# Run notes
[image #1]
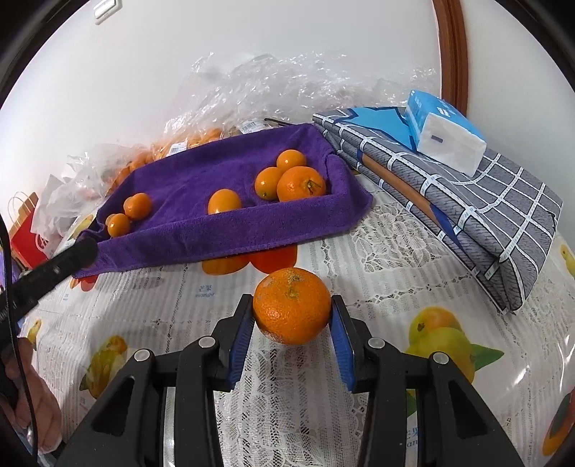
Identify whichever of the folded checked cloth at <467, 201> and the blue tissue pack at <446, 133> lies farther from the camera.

The blue tissue pack.

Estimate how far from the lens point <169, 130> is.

386 mm.

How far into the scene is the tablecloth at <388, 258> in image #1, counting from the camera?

156 mm.

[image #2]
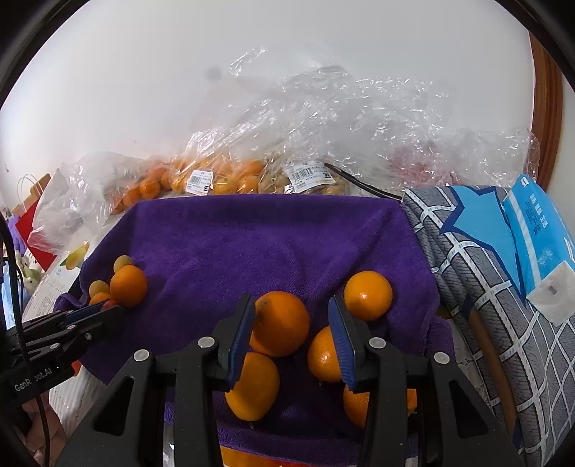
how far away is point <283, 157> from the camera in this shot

280 mm.

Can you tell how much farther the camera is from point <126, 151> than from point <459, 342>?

260 mm.

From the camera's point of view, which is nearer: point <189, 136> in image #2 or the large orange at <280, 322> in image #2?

The large orange at <280, 322> in image #2.

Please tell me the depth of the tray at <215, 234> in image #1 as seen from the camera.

167 mm.

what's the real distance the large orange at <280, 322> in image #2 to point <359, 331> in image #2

48 mm.

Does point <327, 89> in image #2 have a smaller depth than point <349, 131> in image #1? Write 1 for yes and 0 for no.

0

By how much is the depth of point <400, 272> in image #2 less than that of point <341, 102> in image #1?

194 mm.

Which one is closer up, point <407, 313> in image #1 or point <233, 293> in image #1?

Point <407, 313> in image #1.

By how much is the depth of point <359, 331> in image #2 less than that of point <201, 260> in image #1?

98 mm.

